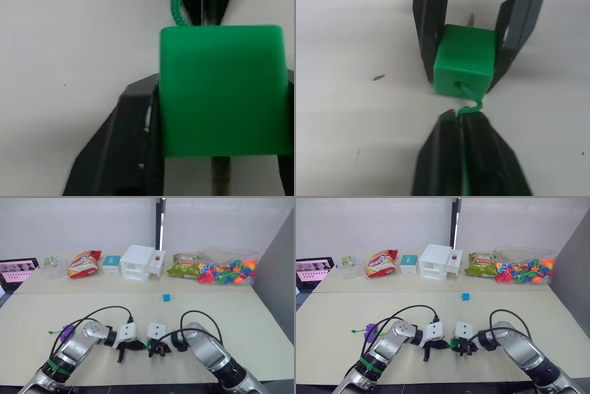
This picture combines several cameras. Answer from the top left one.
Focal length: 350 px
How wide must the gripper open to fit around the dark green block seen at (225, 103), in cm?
About 2.8 centimeters.
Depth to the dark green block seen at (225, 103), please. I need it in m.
It's roughly 0.076 meters from the lens.
